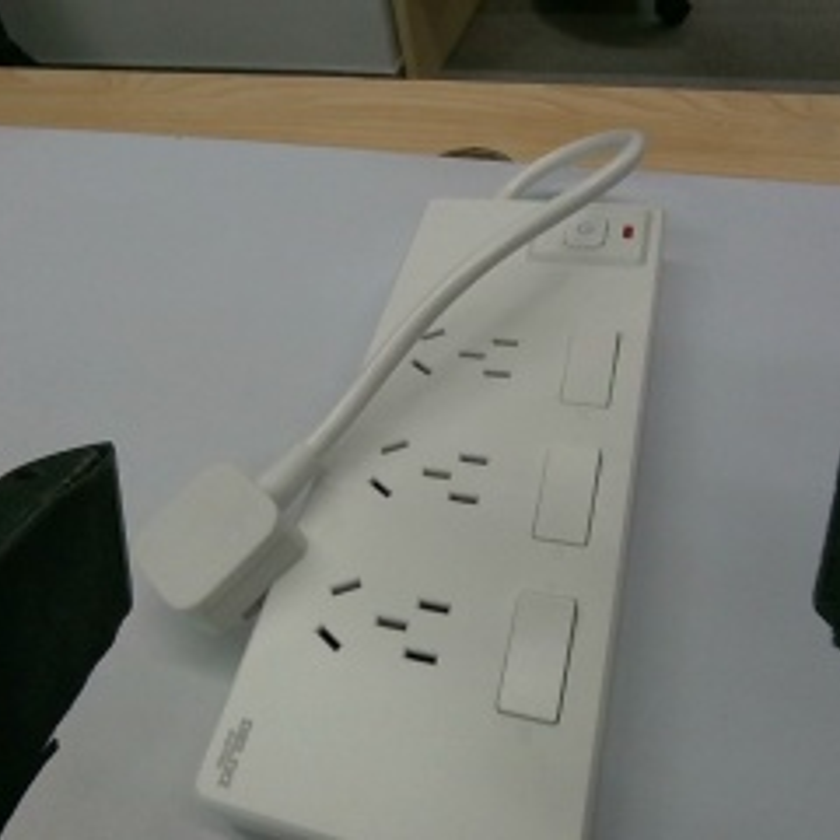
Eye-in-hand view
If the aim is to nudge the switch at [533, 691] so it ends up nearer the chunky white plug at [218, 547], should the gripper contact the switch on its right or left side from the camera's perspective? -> right
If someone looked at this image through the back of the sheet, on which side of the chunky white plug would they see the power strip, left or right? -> left
